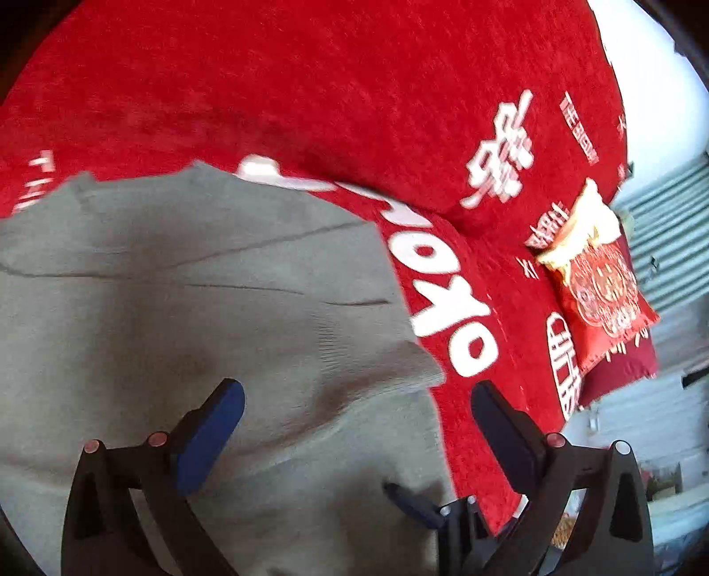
Camera distance of point [369, 229]? Answer in a sentence. Answer: Seen from the camera, point [369, 229] lies at a depth of 0.266 metres.
Is a ribbed cuff visible? Answer: yep
Point to the grey knit garment. Answer: [177, 319]
Where in the image do you see the red sofa cover, and how far from the camera (in m)? Answer: [309, 89], 0.164 metres
